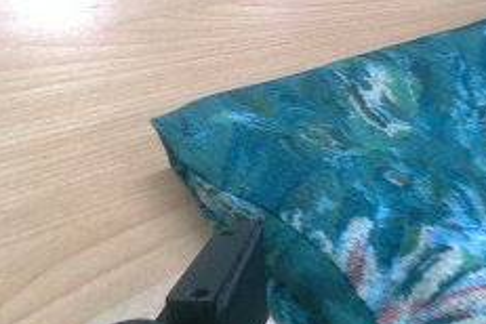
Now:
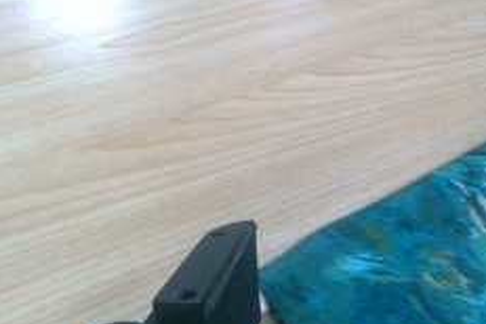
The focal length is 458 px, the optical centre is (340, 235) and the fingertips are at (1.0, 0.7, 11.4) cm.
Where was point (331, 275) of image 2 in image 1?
[216, 120]
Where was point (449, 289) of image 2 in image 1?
[318, 143]
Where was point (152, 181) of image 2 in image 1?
[81, 72]
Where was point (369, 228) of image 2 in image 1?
[256, 96]
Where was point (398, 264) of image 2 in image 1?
[278, 124]
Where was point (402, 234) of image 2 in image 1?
[286, 105]
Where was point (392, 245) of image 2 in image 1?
[275, 111]
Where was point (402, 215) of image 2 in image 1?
[286, 90]
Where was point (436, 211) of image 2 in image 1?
[318, 92]
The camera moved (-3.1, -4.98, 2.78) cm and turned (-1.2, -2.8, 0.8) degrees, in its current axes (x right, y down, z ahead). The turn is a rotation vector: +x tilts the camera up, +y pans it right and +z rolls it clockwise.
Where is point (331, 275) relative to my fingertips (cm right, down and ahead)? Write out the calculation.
Same point in image 1: (216, 120)
Lens distortion: small
Without the rotation = (216, 120) rotated by (1.2, 2.8, -0.8) degrees = (237, 113)
Shift in y = 113 - 275 = -162 px
Pixels from centre = 113 - 235 = -122 px
Depth = (focal length * move down - pixels from centre * move ahead) / shift = (458 * (-4.98) - (-122) * 2.78) / (-162) = (-2280.84 - (-339.16)) / (-162) = -1941.68 / (-162) = 12.0 cm
Right of the camera = (x - centre x) * depth / focal length = (331 - 340) * 12.0 / 458 = -0.2 cm
Down from the camera = (y - centre y) * depth / focal length = (275 - 235) * 12.0 / 458 = 1.0 cm
Offset = (right, down, depth) - fingertips = (-0.2, 1.0, 12.0) - (1.0, 0.7, 11.4) = (-1.2, 0.3, 0.6) cm
Would closing now pinch that exact spot? maybe
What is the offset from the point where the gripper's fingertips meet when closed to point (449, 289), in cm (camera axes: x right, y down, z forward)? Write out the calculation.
Same point in image 1: (318, 143)
Lens distortion: small
Without the rotation = (318, 143) rotated by (1.2, 2.8, -0.8) degrees = (339, 133)
Shift in y = 133 - 289 = -156 px
Pixels from centre = 133 - 235 = -102 px
Depth = (focal length * move down - pixels from centre * move ahead) / shift = (458 * (-4.98) - (-102) * 2.78) / (-156) = (-2280.84 - (-283.56)) / (-156) = -1997.28 / (-156) = 12.8 cm
Right of the camera = (x - centre x) * depth / focal length = (449 - 340) * 12.8 / 458 = 3.0 cm
Down from the camera = (y - centre y) * depth / focal length = (289 - 235) * 12.8 / 458 = 1.5 cm
Offset = (right, down, depth) - fingertips = (3.0, 1.5, 12.8) - (1.0, 0.7, 11.4) = (2.0, 0.8, 1.4) cm
Would closing now pinch that exact spot? maybe
